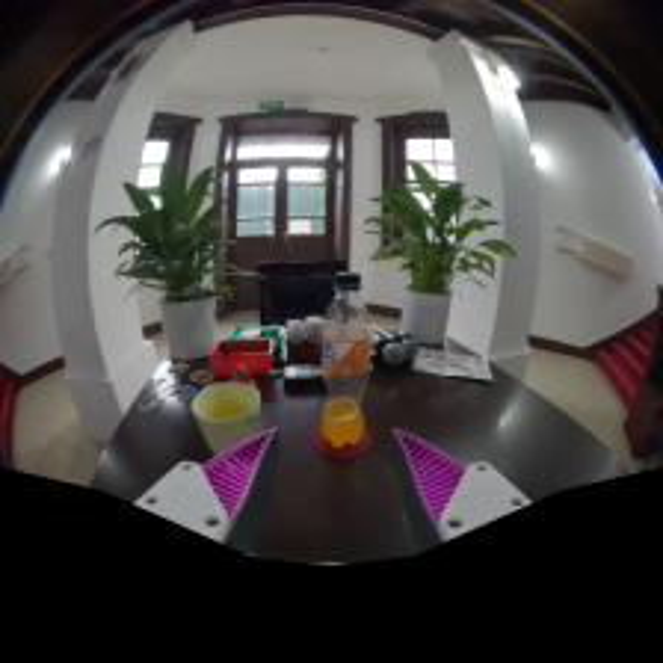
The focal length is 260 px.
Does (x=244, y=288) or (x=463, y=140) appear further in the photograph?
(x=244, y=288)

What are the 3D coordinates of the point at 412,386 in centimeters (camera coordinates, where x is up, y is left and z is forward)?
(-12.3, -17.4, 53.8)

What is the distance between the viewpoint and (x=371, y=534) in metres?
0.216

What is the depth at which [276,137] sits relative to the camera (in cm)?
316.5

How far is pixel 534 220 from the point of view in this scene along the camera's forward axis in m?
1.095

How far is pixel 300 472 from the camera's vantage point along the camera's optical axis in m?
0.312

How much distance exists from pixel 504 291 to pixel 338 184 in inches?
122.01

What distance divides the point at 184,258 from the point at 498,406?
0.779m

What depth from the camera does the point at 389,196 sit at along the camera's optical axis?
0.671 m

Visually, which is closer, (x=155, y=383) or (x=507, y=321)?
(x=155, y=383)

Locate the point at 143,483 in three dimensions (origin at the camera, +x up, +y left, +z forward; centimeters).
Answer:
(-21.5, 26.5, 23.1)

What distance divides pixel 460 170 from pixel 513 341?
1.148m

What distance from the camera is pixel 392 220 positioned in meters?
0.808

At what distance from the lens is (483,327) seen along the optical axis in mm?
1309

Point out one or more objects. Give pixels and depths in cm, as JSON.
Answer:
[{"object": "round table", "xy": [327, 489], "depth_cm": 28.3}]

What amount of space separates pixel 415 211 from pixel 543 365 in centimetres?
273.2

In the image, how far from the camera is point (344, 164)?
3.175 m

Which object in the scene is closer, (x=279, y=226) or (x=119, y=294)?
(x=119, y=294)
